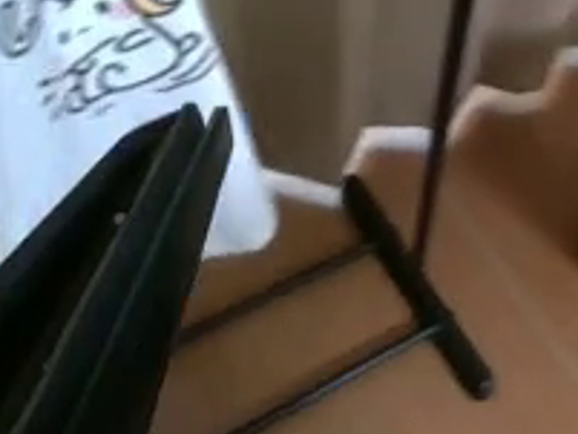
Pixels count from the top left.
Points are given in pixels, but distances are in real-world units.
Input: How far is the spot at pixel (487, 99) away from the spot at pixel (519, 199)?
Output: 19 cm
Input: how far is it the spot at pixel (153, 18) to the spot at pixel (565, 398)
Output: 87 cm
Input: Could you figure out which of the spot at pixel (542, 116) and the spot at pixel (565, 398) is farther away?
Output: the spot at pixel (542, 116)
Input: What is the depth value of the spot at pixel (487, 99)?
Output: 159 cm
